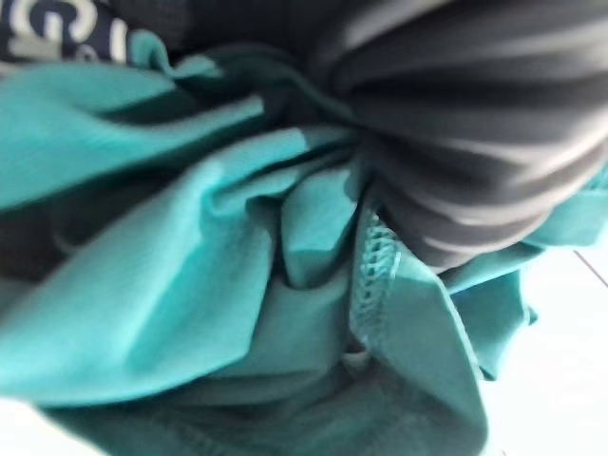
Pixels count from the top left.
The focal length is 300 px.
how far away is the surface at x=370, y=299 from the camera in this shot approx. 7.5 cm
